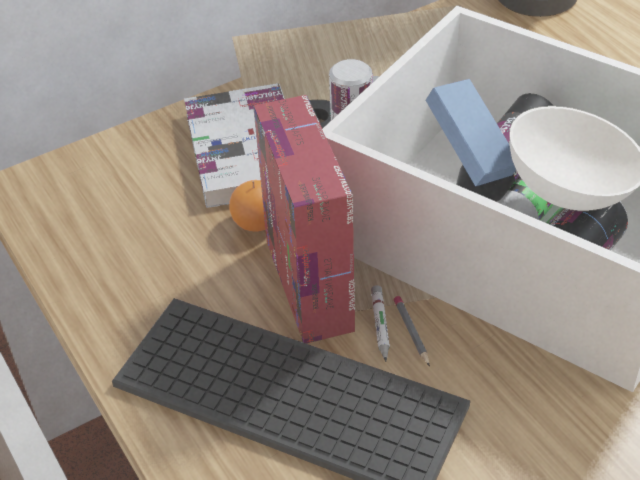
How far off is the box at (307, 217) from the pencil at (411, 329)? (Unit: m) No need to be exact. Roughly 0.2m in a straight line.
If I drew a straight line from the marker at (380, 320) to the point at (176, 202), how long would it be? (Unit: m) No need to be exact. I'd say 0.3m.
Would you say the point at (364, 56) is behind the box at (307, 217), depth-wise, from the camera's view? yes
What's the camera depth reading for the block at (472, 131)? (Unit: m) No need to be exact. About 1.2m from the camera.
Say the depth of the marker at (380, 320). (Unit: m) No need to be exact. I'd say 1.2m.
